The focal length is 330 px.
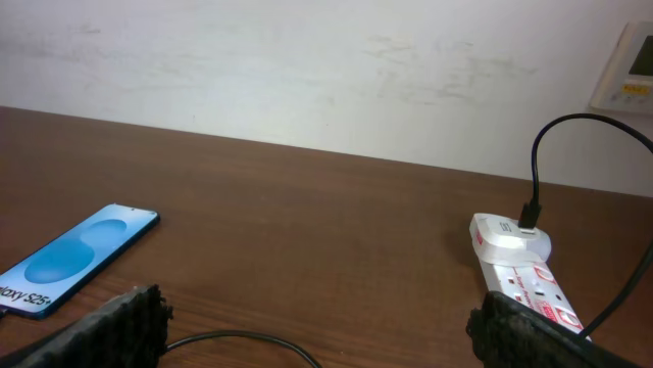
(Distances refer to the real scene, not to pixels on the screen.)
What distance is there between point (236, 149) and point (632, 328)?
0.579m

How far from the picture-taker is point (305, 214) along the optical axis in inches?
17.47

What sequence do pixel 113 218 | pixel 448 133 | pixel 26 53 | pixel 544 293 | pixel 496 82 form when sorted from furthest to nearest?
1. pixel 26 53
2. pixel 448 133
3. pixel 496 82
4. pixel 113 218
5. pixel 544 293

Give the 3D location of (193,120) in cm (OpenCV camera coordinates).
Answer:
(-25.8, -12.4, 65.4)

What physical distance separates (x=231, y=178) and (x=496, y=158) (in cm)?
45.8

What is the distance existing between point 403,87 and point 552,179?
322 mm

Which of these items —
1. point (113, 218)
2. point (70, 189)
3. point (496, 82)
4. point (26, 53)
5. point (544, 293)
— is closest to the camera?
point (544, 293)

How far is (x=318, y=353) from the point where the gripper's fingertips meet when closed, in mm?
202

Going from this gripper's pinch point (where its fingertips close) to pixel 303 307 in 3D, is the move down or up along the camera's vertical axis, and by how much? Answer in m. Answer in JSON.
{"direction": "down", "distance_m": 0.081}

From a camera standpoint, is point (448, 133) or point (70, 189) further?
point (448, 133)

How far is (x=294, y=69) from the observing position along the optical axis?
22.62 inches

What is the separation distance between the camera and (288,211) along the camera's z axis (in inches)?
17.64

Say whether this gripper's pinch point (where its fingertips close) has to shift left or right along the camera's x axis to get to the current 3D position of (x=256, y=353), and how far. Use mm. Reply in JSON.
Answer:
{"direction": "left", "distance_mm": 53}

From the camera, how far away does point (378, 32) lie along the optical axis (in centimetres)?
52.3

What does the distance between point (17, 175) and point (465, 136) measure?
0.699m

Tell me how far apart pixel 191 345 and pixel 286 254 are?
0.135 meters

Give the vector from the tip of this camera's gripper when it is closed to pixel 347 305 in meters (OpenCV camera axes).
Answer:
(0.023, 0.081, 0.219)

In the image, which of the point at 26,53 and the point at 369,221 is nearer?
the point at 369,221

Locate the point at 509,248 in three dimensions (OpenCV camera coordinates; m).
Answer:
(0.188, 0.067, 0.332)

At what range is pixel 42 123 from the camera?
64.7 centimetres

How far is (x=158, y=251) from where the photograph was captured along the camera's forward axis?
357 mm

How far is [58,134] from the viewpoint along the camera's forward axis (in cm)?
61.0

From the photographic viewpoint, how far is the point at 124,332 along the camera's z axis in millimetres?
77

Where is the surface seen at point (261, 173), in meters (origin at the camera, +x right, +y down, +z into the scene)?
(-0.100, -0.015, 0.535)

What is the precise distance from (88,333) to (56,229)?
403 mm

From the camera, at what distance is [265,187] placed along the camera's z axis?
0.496m

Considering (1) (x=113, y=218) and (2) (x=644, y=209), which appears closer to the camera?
(1) (x=113, y=218)
